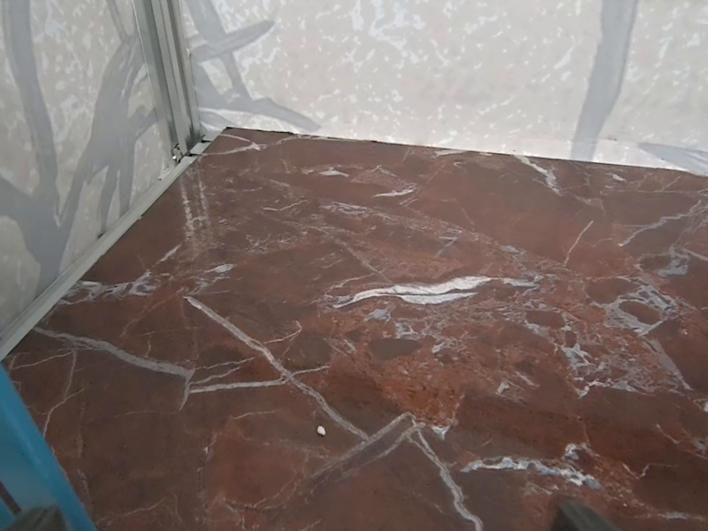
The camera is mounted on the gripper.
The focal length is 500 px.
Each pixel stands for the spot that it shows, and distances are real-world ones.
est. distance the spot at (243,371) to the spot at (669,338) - 22.7 cm
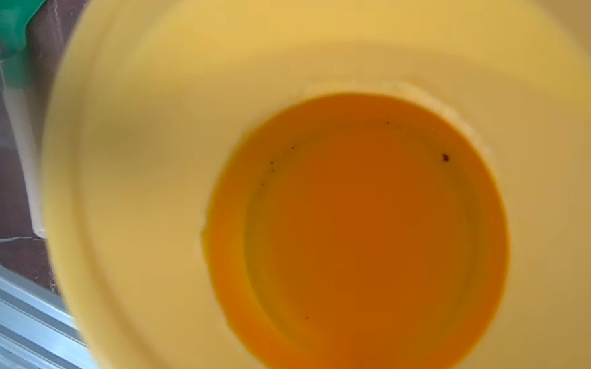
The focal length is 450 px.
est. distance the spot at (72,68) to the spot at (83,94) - 0.4 cm
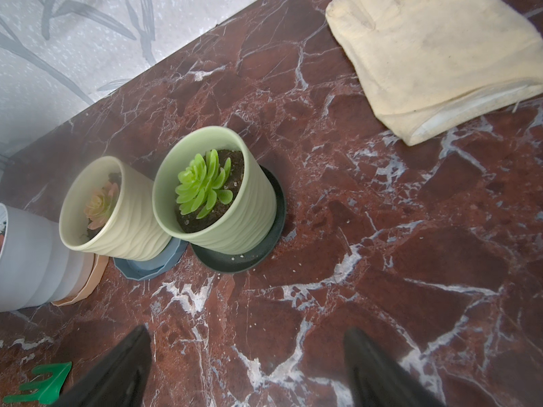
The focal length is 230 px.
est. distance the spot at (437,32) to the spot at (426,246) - 21.9 cm
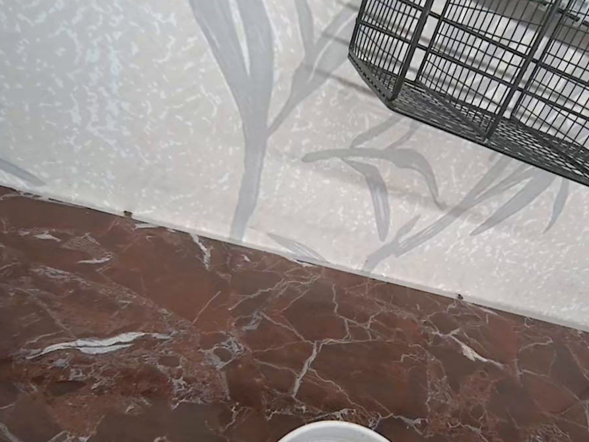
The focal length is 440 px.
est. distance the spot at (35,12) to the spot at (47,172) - 17.4 cm
